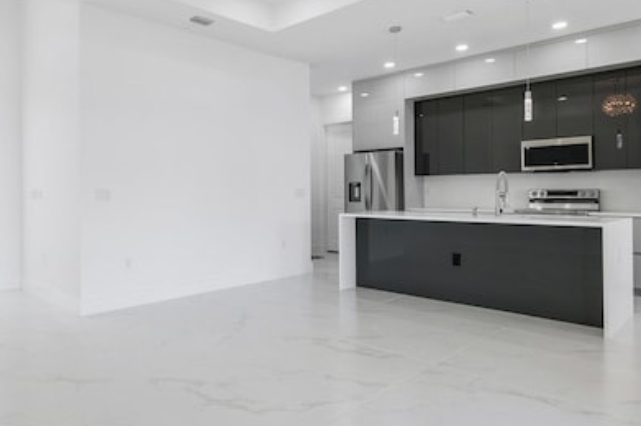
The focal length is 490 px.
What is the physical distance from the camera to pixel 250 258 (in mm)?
6092

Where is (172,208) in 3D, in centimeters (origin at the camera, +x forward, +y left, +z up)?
(515, 162, 5)

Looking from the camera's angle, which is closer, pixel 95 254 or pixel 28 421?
pixel 28 421

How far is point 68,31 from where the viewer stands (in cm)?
445

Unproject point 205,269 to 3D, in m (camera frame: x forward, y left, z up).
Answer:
(5.53, 1.34, -0.64)

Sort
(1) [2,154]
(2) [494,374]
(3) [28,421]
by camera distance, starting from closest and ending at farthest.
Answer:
(3) [28,421], (2) [494,374], (1) [2,154]

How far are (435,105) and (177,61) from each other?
390 centimetres

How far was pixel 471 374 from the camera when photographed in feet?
10.6

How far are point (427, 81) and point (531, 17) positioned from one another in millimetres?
1949

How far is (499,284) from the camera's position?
16.1 feet

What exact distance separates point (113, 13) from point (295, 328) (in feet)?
11.3

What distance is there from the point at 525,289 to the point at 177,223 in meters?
3.43

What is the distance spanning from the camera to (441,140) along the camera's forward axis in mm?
7366

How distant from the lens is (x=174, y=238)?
518cm

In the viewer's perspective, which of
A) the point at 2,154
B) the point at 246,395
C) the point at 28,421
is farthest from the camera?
the point at 2,154

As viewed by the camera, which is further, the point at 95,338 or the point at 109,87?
the point at 109,87

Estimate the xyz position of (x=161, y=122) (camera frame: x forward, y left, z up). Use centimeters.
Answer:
(501, 170, 97)

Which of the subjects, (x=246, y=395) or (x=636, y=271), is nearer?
(x=246, y=395)

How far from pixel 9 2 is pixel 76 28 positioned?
1.94 meters

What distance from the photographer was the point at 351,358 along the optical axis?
3424mm

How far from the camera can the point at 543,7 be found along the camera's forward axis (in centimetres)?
502

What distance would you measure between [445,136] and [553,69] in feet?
5.30

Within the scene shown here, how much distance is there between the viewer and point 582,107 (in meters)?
6.23
